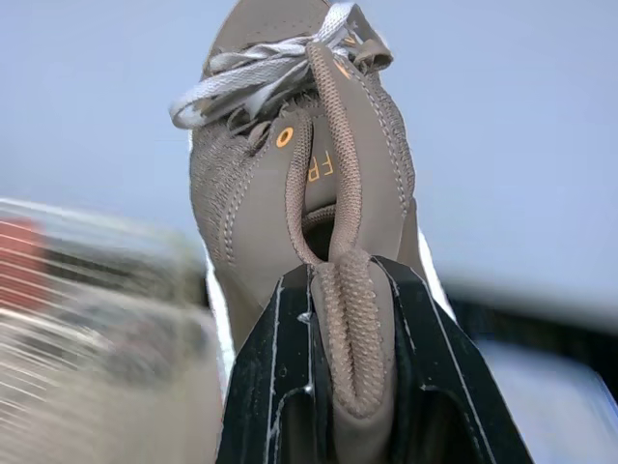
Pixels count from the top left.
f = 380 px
large shoe (x, y) - <309, 184>
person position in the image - can't see any person
